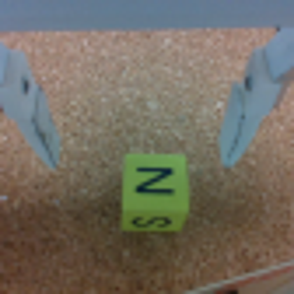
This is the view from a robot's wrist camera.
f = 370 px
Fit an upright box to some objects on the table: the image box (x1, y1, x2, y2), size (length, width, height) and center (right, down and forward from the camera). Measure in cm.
1. yellow-green letter cube: [122, 154, 189, 231]; [3.4, 3.4, 3.5]; [0.3, 2.8, 20.9] cm

